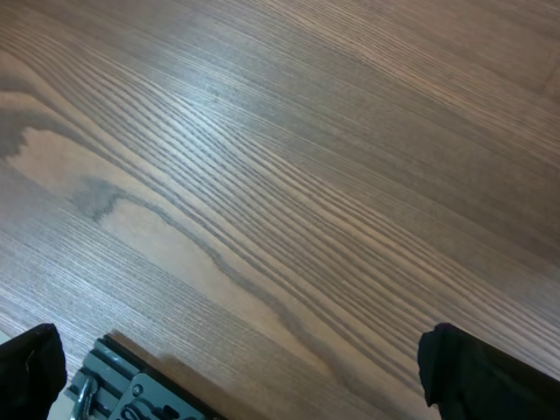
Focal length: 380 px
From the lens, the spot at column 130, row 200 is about 14.3 in away.
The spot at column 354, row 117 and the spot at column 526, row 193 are 6.6 in apart.
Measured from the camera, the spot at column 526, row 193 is 14.1 in away.
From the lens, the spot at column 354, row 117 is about 14.5 in away.
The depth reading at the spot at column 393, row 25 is 14.8 in.
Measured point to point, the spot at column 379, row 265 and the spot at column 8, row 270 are 14.4 in apart.
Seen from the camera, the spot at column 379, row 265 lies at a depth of 13.9 in.
